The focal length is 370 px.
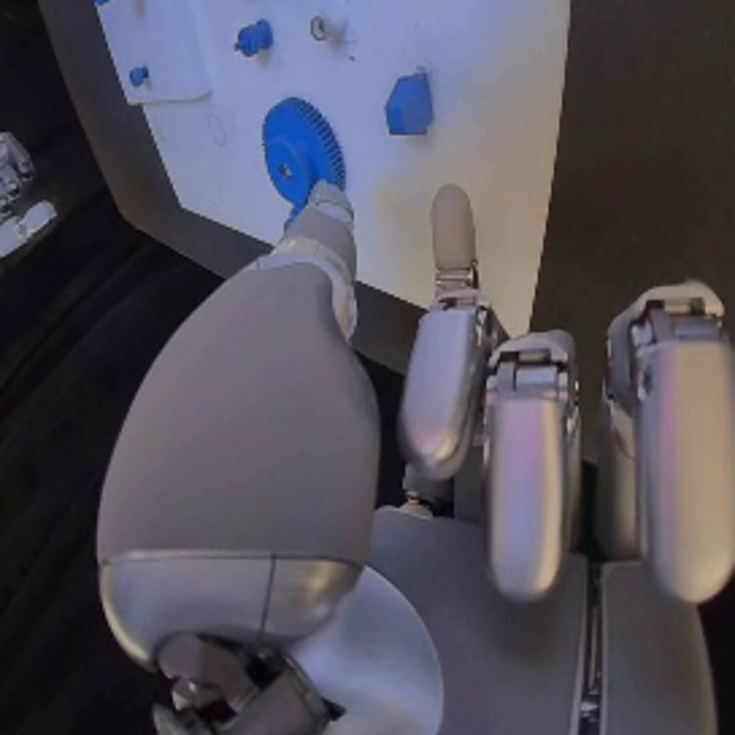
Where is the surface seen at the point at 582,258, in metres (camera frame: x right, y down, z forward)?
(0.099, -0.038, 0.147)

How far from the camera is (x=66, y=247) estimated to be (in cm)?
91.3

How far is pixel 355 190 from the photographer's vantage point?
0.659ft

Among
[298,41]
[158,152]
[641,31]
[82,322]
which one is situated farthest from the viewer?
[82,322]

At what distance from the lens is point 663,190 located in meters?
0.107

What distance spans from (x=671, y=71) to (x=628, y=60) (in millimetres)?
17

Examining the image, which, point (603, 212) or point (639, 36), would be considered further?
point (603, 212)

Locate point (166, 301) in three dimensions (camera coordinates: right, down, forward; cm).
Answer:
(-55.8, -13.1, 91.9)

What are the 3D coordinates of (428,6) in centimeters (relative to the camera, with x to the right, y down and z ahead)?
(2.3, -11.6, 11.6)

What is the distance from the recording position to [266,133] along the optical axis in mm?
201

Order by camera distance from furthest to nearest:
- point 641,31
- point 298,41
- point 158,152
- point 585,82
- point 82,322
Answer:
point 82,322 > point 158,152 > point 298,41 > point 585,82 > point 641,31

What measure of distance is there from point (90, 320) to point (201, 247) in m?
0.824

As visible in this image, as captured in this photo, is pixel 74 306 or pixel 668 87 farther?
pixel 74 306

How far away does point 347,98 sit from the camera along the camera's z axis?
0.546ft

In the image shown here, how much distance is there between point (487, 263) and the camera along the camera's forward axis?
0.178m

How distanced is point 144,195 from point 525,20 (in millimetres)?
480

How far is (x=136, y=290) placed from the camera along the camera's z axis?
3.163ft

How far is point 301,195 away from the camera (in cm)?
20.2

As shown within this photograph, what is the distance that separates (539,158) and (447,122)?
1.70 inches

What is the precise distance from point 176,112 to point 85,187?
1.034 metres

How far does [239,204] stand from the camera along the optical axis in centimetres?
28.3

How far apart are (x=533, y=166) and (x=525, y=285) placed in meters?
0.053
